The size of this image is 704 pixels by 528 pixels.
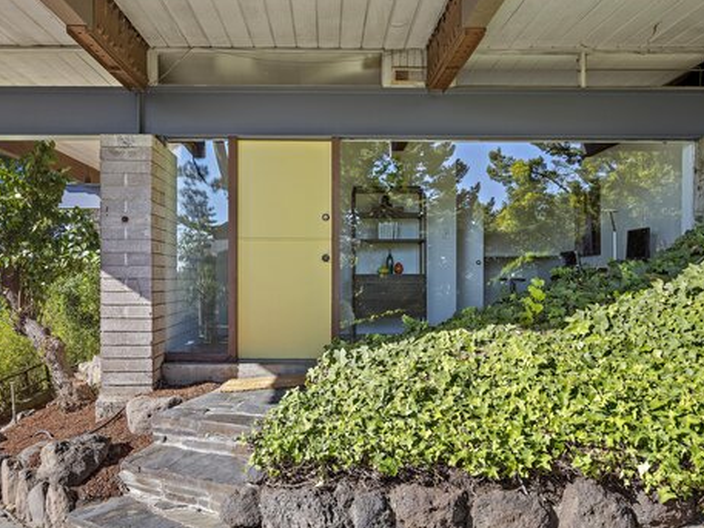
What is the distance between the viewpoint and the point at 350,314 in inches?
200

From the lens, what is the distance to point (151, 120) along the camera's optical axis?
14.8ft

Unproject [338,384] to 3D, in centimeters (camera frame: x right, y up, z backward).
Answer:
(-8, -65, -303)

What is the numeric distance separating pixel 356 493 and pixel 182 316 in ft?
9.30

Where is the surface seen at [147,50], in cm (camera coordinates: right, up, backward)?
(-164, 171, -440)

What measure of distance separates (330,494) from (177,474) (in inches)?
39.0

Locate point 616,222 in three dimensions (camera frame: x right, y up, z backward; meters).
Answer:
(2.80, 0.44, -6.09)

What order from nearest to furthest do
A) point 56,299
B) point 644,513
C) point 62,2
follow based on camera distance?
1. point 644,513
2. point 62,2
3. point 56,299

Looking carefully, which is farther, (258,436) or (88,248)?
(88,248)

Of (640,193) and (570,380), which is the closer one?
(570,380)

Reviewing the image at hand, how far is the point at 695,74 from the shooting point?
486 cm

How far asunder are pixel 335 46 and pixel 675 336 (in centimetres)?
316

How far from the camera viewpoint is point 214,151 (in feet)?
15.6

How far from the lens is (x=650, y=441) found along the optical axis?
2.37 metres

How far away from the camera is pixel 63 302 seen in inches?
272

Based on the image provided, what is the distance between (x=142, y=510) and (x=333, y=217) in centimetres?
275

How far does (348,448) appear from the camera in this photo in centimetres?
250

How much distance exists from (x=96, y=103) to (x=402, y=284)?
3207mm

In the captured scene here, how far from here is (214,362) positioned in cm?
458

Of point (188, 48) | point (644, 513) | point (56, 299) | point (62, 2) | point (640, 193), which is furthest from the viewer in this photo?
point (56, 299)

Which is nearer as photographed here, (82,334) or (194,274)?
(194,274)

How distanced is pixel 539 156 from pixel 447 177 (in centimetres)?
92

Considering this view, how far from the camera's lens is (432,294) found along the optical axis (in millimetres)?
5711
